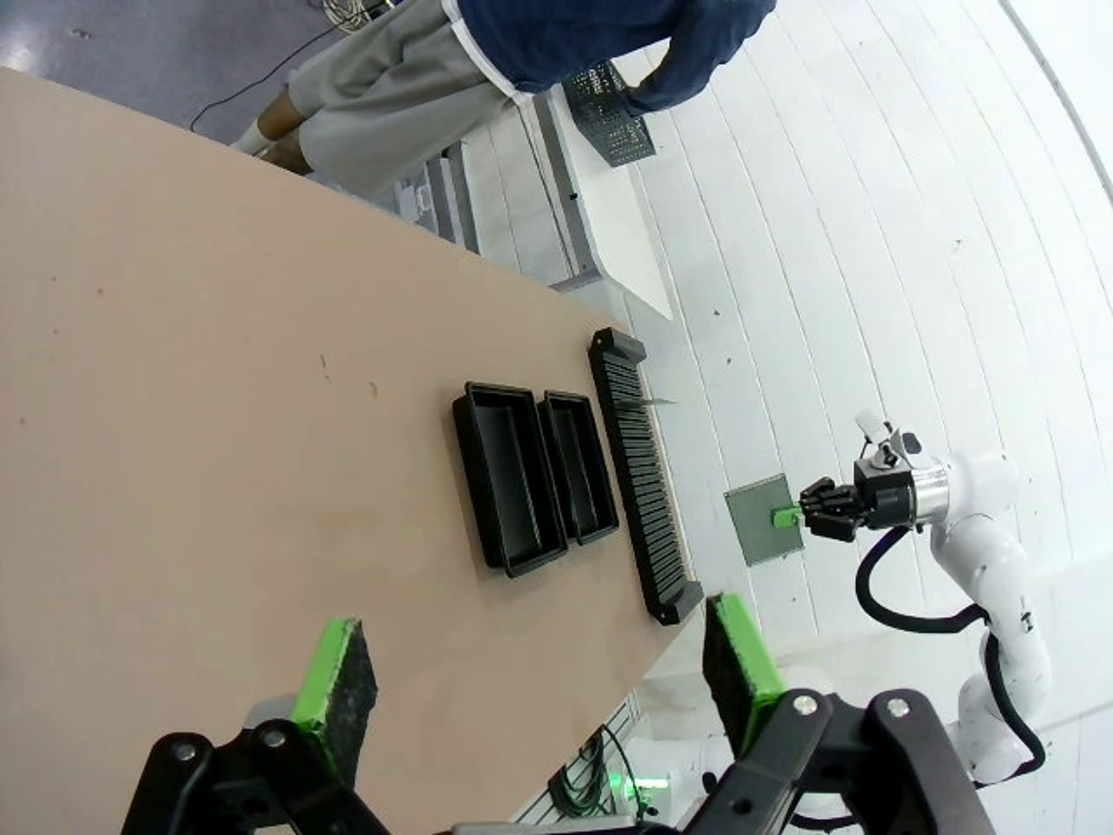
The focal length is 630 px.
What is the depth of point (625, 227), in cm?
151.6
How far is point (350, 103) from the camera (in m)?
1.139
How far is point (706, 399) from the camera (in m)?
2.088
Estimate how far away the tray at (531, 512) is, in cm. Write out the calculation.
True size: about 18.7 cm
Edge pixels: (489, 386), (530, 569)
Size in pixels = sqrt((530 - 489)^2 + (569 - 386)^2) = 188 px
Depth = focal length * true size / size in pixels = 630 * 18.7 / 188 = 62.7 cm
